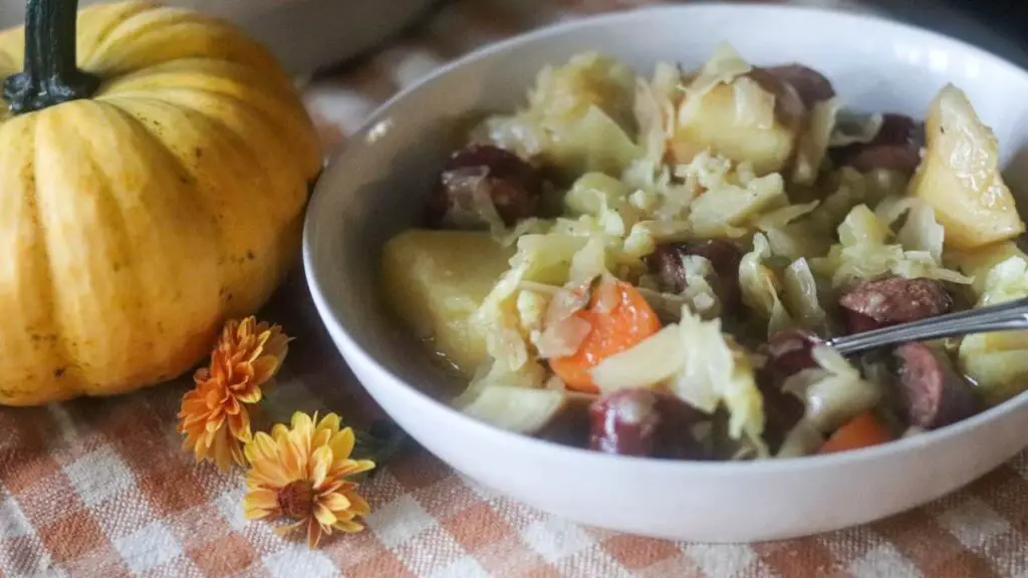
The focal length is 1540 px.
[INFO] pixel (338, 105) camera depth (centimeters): 55.4
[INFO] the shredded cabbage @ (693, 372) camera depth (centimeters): 36.5
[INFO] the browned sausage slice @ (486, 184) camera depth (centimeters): 43.9
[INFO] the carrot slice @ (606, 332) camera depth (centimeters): 38.0
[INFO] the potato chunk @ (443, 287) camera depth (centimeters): 41.5
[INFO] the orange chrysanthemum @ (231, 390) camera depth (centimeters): 40.7
